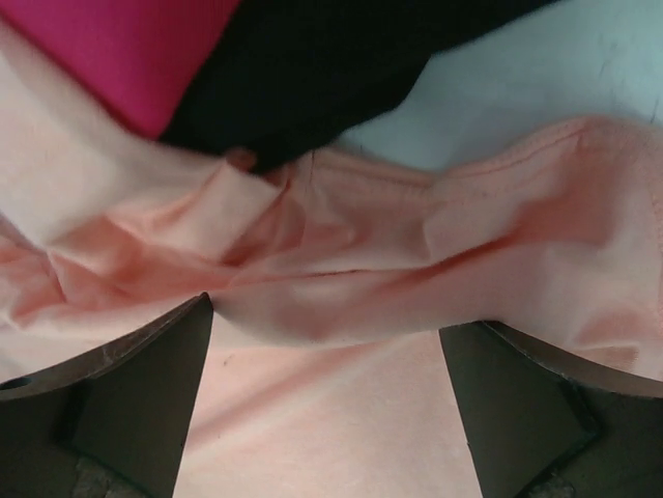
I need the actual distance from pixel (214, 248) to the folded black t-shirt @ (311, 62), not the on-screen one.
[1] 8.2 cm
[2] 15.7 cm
[1] 8.2 cm

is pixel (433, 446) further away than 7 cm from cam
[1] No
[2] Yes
[2] Yes

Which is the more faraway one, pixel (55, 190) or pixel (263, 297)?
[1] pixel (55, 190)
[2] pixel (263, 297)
[2] pixel (263, 297)

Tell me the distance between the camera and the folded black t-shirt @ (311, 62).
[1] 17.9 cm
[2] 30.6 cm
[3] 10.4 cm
[3] 10.4 cm

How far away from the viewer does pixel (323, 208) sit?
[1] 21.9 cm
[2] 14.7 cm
[2] 14.7 cm

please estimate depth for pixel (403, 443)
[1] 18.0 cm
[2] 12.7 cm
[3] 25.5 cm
[1] 18.0 cm

